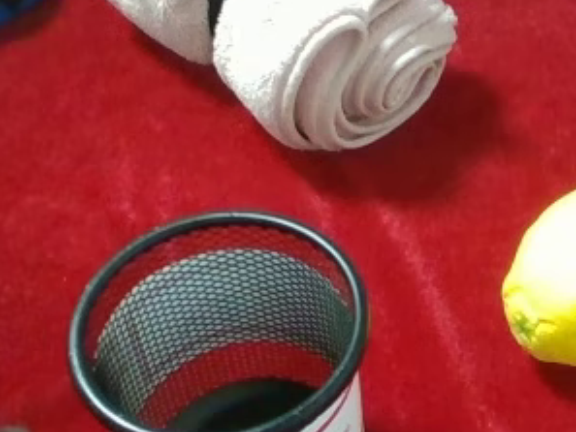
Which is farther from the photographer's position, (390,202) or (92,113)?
(92,113)

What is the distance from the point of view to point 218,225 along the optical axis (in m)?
0.388

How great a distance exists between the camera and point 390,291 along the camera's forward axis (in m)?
0.479

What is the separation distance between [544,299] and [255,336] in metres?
0.104

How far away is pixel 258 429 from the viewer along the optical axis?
333 millimetres

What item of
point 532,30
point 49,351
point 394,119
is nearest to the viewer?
point 49,351

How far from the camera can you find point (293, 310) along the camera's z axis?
408 mm

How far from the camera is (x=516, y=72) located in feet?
1.846

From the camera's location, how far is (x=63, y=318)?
0.486m

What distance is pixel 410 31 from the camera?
0.498 metres

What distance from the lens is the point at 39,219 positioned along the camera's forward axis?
1.718 ft

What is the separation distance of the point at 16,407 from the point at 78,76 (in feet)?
0.614

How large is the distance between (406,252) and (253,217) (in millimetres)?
124

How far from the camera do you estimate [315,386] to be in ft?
1.434

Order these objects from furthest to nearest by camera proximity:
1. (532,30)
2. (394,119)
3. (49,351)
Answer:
1. (532,30)
2. (394,119)
3. (49,351)

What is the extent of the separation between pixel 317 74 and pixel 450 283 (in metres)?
0.102

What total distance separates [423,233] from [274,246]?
0.124 meters

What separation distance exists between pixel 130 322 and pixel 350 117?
159 millimetres

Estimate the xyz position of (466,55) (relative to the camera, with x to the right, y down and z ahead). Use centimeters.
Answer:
(8.7, -7.9, 57.4)

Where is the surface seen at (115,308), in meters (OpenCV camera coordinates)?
(-0.054, 0.030, 0.386)

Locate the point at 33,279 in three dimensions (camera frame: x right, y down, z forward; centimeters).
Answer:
(-10.3, 2.6, 50.1)

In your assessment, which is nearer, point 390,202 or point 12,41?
point 390,202
